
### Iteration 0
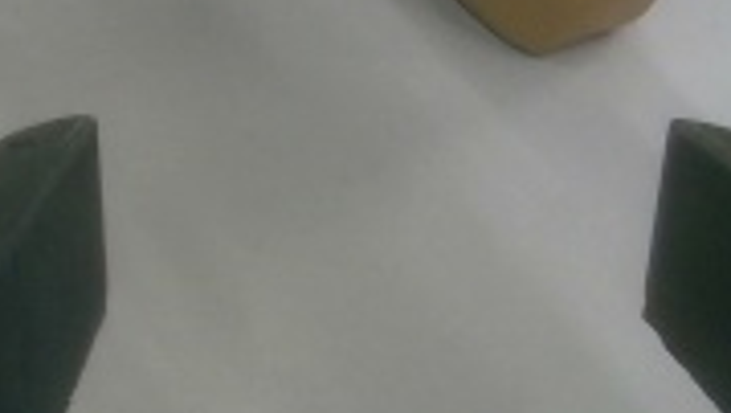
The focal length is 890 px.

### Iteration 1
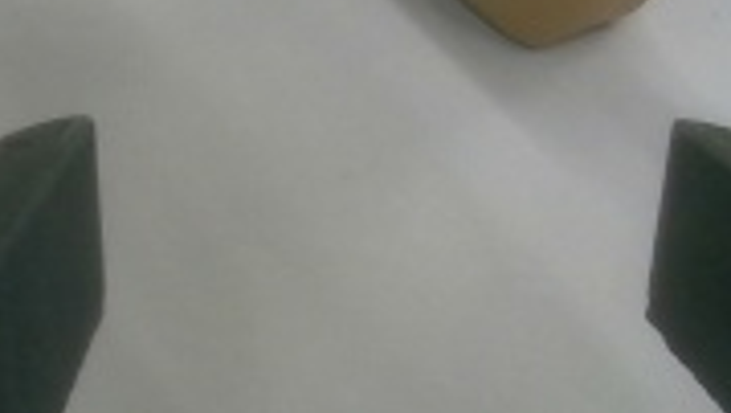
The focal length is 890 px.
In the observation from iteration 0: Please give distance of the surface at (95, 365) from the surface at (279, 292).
4 cm
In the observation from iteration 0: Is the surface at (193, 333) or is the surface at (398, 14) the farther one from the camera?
The surface at (398, 14)
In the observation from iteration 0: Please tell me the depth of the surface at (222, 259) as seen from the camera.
19 cm
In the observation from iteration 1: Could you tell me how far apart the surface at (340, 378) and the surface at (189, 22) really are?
10 cm
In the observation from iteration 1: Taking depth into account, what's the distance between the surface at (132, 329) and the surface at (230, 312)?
2 cm
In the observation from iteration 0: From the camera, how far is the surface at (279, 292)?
19 cm
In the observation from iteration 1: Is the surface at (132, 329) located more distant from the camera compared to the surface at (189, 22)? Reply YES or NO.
NO
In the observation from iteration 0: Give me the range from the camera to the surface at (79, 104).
20 cm
